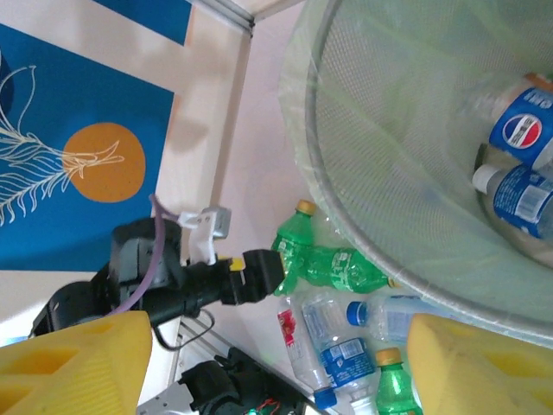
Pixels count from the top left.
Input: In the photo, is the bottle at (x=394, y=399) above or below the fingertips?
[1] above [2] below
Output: 2
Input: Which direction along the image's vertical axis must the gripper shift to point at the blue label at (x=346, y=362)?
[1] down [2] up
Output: 1
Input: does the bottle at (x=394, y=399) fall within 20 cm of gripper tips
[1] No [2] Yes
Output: 1
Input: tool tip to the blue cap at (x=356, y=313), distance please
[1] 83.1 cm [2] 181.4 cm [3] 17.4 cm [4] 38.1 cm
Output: 4
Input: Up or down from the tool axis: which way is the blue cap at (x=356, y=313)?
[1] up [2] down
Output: 2
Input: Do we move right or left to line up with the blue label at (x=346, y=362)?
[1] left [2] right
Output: 2
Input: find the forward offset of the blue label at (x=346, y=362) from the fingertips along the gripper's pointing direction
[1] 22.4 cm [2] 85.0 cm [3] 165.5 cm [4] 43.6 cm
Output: 1
